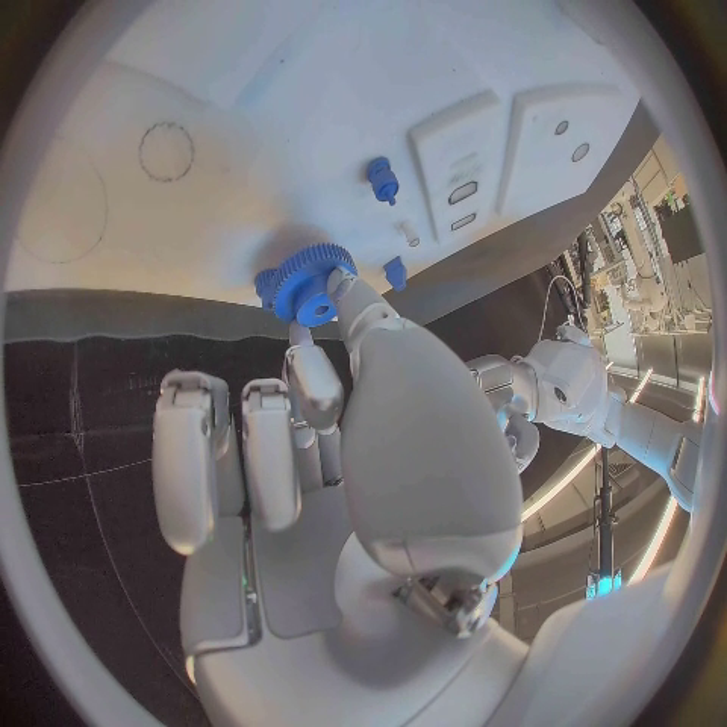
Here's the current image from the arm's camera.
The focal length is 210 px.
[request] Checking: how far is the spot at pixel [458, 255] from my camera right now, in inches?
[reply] 9.1 inches.
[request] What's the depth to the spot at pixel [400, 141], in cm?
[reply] 8.0 centimeters.
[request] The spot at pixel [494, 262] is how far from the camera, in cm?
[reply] 29.4 centimeters.
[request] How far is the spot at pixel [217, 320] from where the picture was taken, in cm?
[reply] 17.1 centimeters.
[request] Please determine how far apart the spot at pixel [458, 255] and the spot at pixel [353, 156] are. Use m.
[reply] 0.200 meters.
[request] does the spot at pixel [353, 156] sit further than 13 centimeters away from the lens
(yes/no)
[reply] No.
